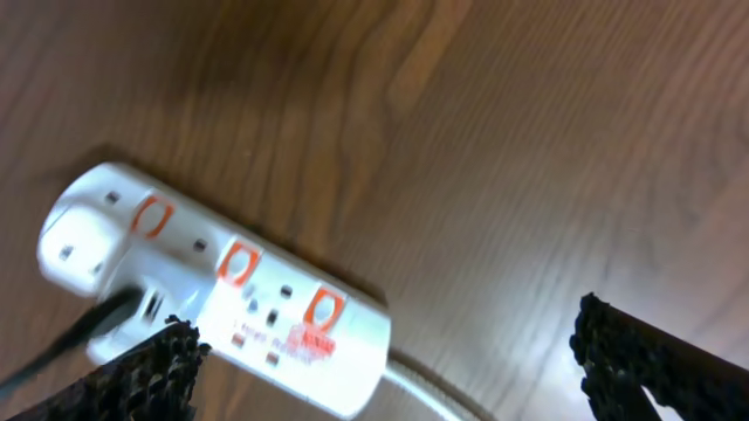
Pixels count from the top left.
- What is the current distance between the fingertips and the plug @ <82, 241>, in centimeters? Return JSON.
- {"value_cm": 18.7}
